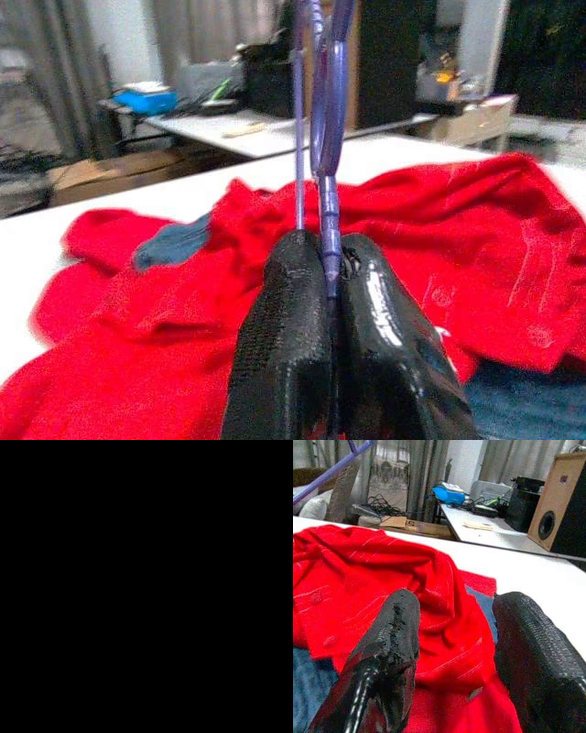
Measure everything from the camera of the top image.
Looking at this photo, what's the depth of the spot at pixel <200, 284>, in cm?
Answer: 24 cm
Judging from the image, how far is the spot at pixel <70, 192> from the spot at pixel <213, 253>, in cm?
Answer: 113 cm
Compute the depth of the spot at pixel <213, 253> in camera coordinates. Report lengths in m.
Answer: 0.29 m
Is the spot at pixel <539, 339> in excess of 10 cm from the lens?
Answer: yes
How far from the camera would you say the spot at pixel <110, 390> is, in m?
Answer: 0.18 m
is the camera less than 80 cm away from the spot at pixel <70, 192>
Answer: no
